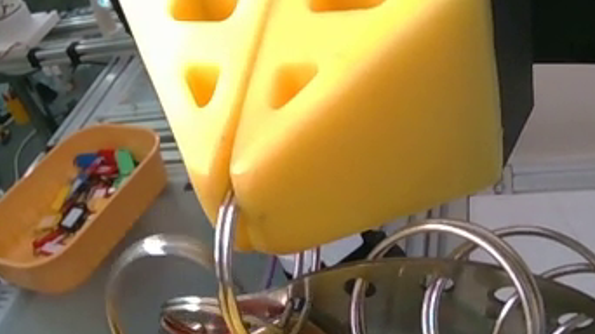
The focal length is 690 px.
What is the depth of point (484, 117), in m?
0.082
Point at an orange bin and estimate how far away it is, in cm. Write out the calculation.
Position in the image: (0, 237)
Edge pixels: (2, 279), (150, 130)
Size in pixels = √((150 - 2)² + (279 - 130)²) = 210 px
Physical size ≈ 25.3 cm
Distance from the camera = focal length × physical size / size in pixels = 690 × 25.3 / 210 = 83.1 cm
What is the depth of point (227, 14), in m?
0.095
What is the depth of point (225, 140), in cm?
7.6
